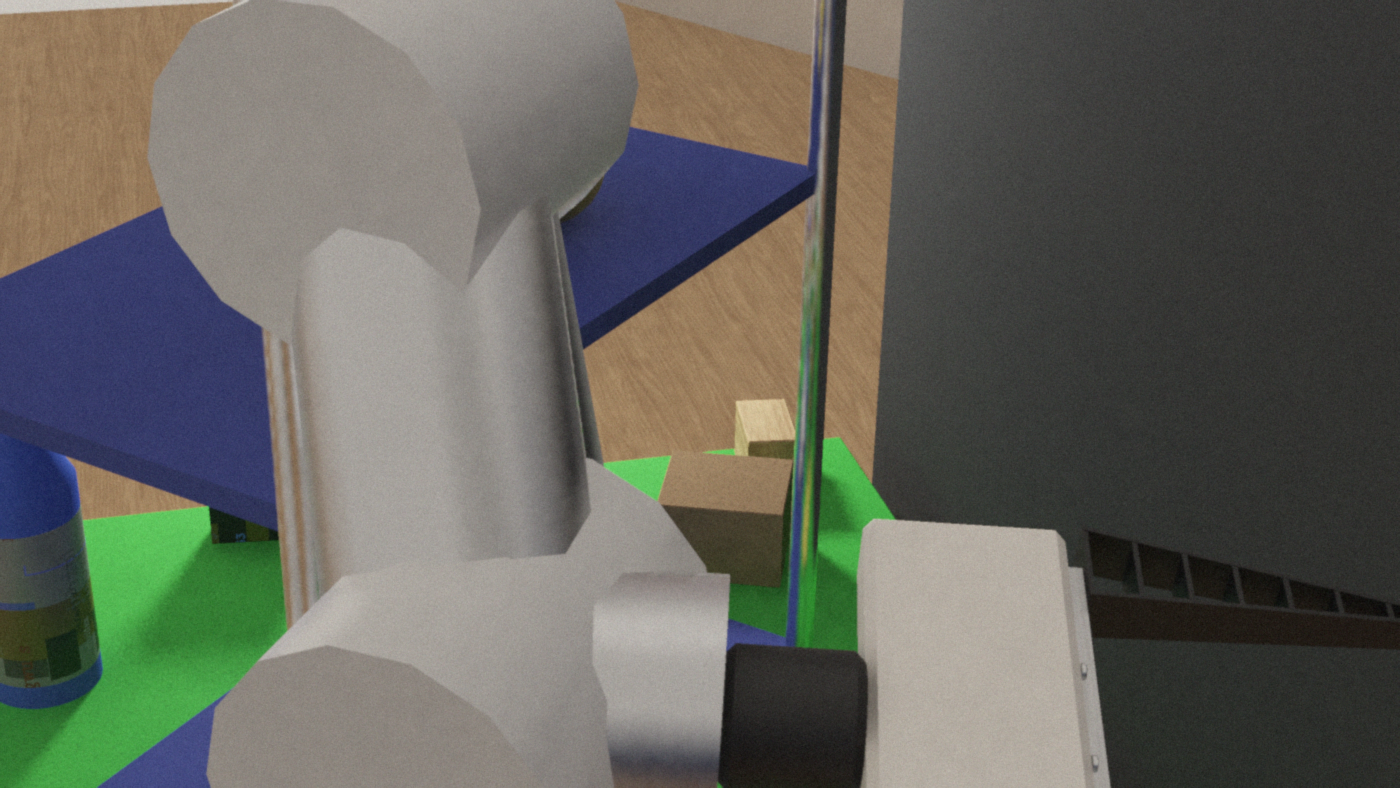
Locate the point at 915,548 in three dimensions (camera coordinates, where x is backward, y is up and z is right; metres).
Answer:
(-0.626, -0.047, 0.066)

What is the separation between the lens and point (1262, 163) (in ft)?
3.13

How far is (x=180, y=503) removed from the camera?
123.70 inches

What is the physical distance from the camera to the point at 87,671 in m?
1.22

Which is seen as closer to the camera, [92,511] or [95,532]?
[95,532]

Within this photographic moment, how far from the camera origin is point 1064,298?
1186 mm

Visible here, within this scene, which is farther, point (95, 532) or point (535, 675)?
point (95, 532)

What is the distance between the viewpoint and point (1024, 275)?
1.24 metres

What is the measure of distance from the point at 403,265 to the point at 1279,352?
0.52 m

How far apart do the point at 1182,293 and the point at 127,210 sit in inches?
135.97

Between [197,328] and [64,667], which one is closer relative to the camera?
[197,328]

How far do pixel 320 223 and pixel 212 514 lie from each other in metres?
0.82

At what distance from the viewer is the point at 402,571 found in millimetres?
555

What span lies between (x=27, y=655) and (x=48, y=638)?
1.6 cm

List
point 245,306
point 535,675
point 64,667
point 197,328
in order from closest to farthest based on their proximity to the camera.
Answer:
point 535,675 < point 245,306 < point 197,328 < point 64,667

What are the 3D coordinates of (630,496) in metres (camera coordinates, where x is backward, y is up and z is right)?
(-0.606, -0.030, -0.020)

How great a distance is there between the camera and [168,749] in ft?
3.78

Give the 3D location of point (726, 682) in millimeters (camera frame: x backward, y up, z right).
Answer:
(-575, -81, 7)

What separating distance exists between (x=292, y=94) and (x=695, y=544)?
2.590ft

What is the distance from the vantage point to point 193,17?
17.601 feet

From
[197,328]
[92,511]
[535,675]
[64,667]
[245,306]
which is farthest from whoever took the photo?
[92,511]

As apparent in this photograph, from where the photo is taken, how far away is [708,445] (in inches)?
131.48

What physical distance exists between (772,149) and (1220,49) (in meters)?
3.61
